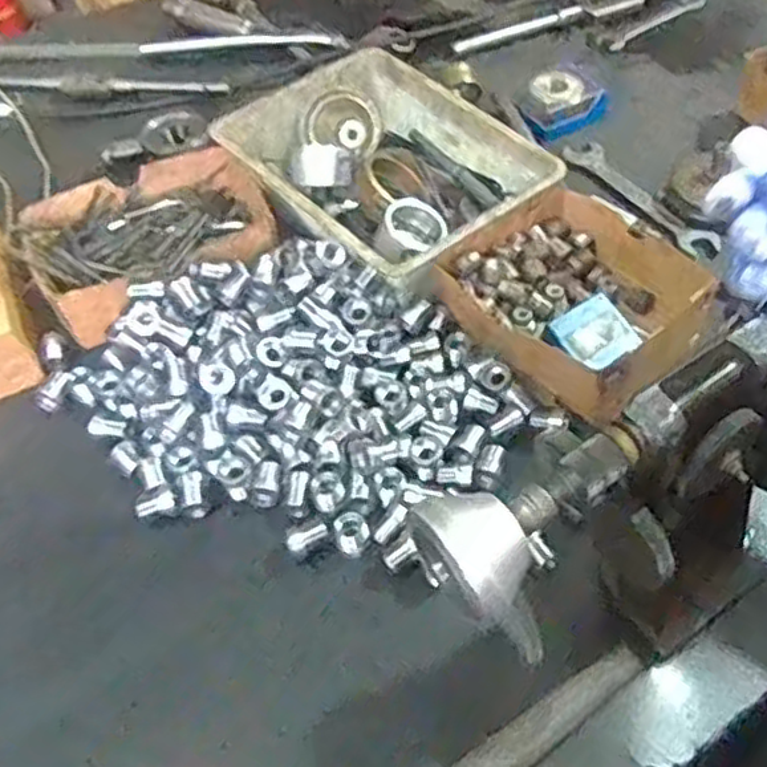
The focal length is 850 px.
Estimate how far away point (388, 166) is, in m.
0.651
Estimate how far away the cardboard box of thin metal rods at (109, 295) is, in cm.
65.5
